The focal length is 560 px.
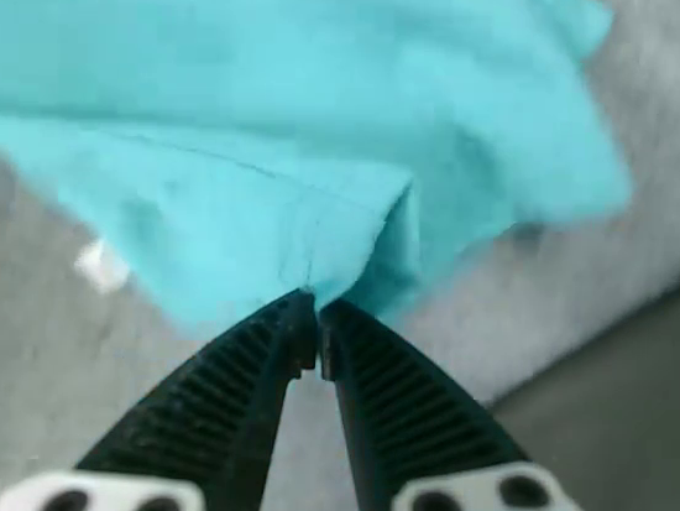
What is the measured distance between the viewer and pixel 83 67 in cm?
15.5

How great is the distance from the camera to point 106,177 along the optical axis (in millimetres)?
164

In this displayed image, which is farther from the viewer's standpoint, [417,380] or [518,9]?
[518,9]

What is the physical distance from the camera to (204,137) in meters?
0.159

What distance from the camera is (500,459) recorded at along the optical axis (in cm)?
8.5

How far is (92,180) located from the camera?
6.48 inches

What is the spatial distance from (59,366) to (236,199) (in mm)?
108

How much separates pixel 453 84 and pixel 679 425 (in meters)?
0.148

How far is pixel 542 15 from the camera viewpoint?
14.0cm

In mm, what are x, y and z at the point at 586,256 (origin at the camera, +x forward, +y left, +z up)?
(185, -82, 0)

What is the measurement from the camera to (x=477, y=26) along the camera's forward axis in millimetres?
141

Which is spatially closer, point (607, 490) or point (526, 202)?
point (526, 202)

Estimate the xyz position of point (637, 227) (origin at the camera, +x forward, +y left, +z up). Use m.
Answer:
(0.180, -0.096, 0.009)

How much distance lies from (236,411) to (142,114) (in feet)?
0.326

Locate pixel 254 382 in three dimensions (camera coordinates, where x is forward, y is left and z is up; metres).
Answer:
(0.103, 0.016, -0.023)

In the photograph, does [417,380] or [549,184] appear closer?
[417,380]

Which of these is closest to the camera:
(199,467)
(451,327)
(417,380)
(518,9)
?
(199,467)

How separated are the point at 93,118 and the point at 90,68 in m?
0.014

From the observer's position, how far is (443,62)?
146 mm

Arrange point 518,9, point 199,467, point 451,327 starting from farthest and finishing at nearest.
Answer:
point 451,327 → point 518,9 → point 199,467

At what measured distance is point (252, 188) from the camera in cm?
16.1

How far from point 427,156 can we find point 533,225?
0.050 meters
